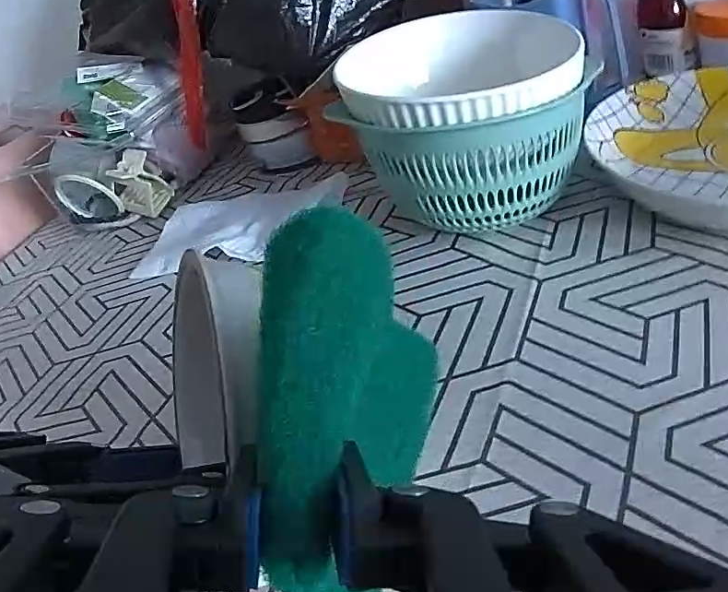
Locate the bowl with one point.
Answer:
(204, 369)

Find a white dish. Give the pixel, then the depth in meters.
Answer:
[462,65], 0.409 meters

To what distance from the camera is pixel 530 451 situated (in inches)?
9.73

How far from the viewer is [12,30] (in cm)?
79.4

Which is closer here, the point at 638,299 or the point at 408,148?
the point at 638,299

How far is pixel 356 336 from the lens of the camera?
0.12 metres

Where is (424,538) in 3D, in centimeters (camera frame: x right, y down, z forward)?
(0.8, 3.1, 8.5)

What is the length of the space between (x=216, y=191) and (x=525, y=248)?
0.985 ft

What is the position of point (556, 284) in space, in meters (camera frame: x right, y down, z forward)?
(0.094, -0.006, 0.329)

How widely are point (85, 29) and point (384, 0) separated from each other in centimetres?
28.7

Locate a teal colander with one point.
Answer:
(475, 166)

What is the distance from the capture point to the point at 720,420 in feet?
0.75

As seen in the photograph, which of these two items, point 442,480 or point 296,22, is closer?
point 442,480

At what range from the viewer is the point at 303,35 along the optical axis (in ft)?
1.54

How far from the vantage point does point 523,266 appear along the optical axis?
1.140ft

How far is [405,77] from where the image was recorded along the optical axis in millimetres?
406

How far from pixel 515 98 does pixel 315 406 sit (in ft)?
0.77

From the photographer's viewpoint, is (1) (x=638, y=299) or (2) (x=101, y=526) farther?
(1) (x=638, y=299)

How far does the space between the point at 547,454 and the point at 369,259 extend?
14.7cm

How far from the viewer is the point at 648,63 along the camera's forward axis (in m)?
0.50
